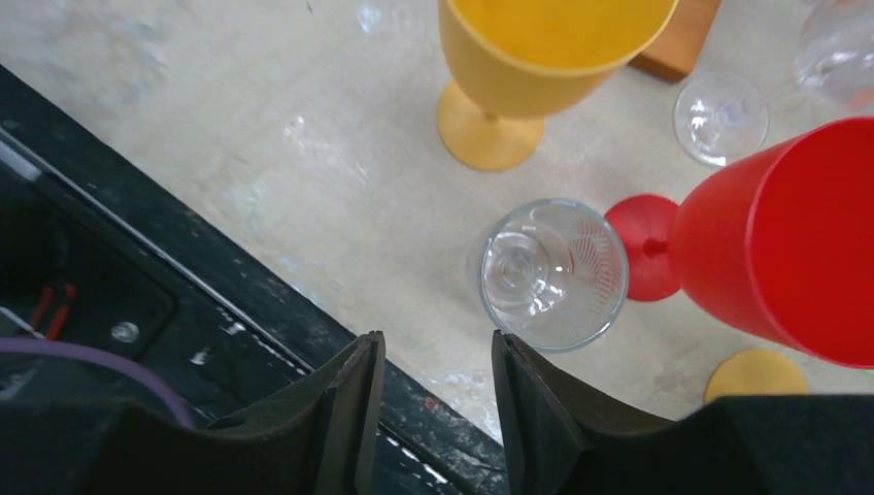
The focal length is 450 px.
Straight-line range from the fingertips to the yellow goblet at pixel (x=532, y=51): 6.6in.
